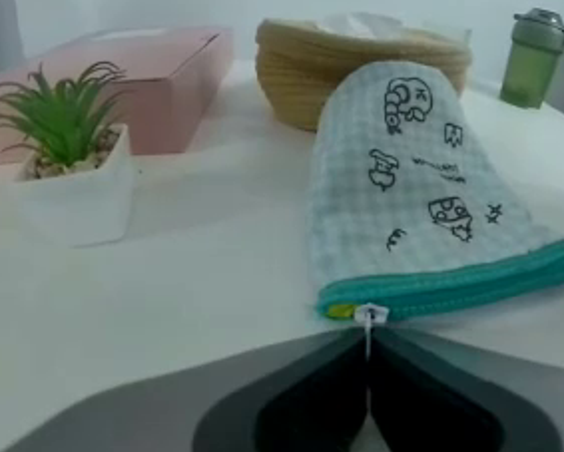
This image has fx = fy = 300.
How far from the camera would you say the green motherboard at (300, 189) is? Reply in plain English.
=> This photo doesn't show any green motherboard.
i need the depth for the spot at (501, 122)
Reply in plain English.
=> The camera is 29 cm from the spot at (501, 122).
The spot at (545, 70) closer than the spot at (264, 337)? Reply YES or NO.
=> NO
